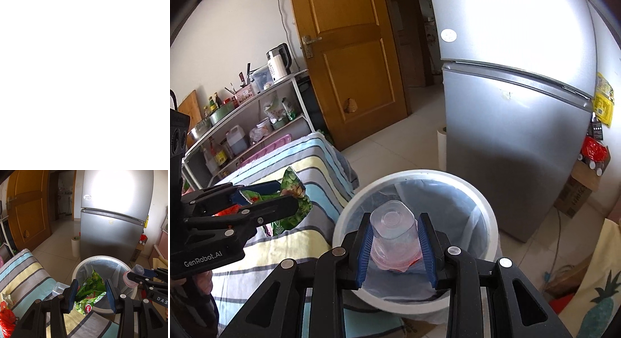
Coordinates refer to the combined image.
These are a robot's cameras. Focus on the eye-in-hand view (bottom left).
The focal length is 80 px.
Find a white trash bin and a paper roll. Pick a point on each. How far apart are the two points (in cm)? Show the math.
White trash bin: at (80, 265), depth ≈ 30.3 cm
Paper roll: at (75, 246), depth ≈ 89.8 cm
Gap in the image plane ≈ 23.3 cm
Depth gap = 89.8 - 30.3 = 59.5 cm
Straight-line distance = sqrt(gap in the image plane^2 + depth gap^2) = sqrt(23.3^2 + 59.5^2) = 63.9 cm
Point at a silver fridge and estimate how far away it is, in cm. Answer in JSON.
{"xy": [112, 224], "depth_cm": 49.8}
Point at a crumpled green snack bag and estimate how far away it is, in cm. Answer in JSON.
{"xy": [90, 291], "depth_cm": 10.6}
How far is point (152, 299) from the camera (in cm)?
8.0
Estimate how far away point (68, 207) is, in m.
2.789
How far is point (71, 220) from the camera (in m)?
2.261
